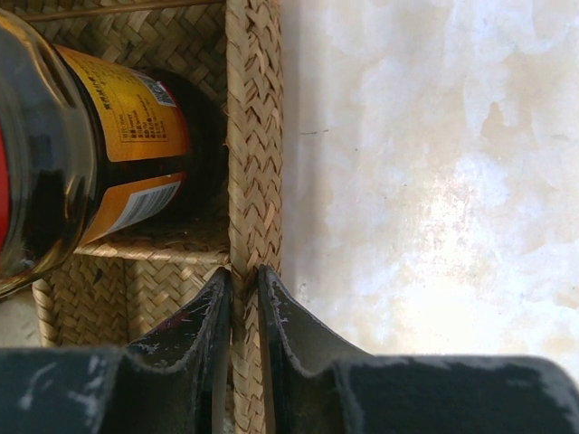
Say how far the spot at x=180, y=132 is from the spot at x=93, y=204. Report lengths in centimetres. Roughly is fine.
Roughly 5 cm.
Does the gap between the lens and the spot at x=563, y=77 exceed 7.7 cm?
Yes.
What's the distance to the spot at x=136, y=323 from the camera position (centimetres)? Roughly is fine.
It's about 20 cm away.
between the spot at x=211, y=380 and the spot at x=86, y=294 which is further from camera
It would be the spot at x=86, y=294.
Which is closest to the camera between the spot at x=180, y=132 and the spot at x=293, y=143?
Should be the spot at x=180, y=132.
